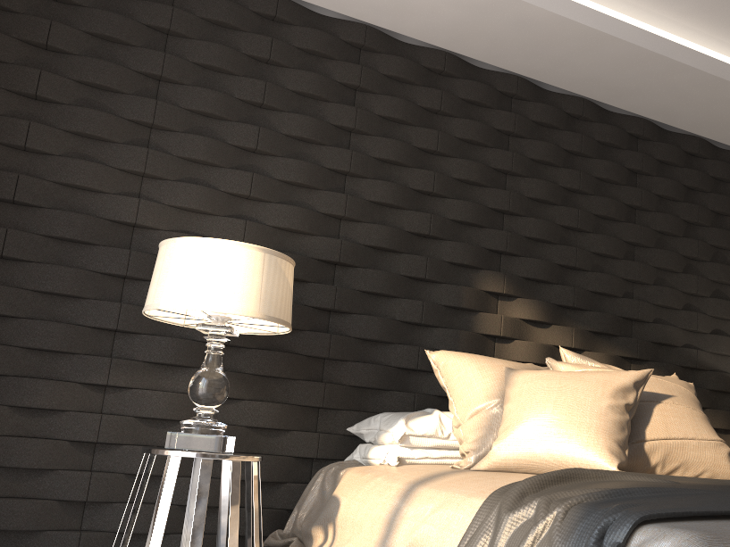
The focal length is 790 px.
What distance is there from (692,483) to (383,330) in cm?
158

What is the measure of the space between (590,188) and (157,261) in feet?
7.38

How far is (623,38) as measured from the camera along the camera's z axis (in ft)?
11.0

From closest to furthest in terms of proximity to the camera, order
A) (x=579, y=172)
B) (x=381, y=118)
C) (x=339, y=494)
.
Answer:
(x=339, y=494) < (x=381, y=118) < (x=579, y=172)

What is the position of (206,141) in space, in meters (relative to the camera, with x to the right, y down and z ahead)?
(-0.61, -0.52, 3.17)

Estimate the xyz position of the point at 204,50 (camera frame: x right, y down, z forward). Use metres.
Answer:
(-0.63, -0.89, 3.24)

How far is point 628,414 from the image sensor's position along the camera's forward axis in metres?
2.42

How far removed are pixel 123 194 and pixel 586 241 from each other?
214 cm

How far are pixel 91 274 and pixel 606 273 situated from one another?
7.75 ft

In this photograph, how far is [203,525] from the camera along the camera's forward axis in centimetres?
229

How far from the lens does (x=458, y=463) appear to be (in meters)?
2.64

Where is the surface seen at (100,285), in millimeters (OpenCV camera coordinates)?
(-948, 46, 2977)

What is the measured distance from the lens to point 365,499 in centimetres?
252

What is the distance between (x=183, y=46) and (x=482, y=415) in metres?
1.87

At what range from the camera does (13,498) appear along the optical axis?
277 cm

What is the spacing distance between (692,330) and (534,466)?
6.67 ft

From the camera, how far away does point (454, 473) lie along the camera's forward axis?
2435mm

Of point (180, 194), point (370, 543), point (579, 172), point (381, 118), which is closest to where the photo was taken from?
point (370, 543)

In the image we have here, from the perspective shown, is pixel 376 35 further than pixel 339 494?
Yes

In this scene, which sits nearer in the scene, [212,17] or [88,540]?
[88,540]

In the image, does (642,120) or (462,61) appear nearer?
(462,61)

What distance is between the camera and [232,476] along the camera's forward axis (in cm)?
238

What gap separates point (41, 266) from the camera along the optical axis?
2.90m
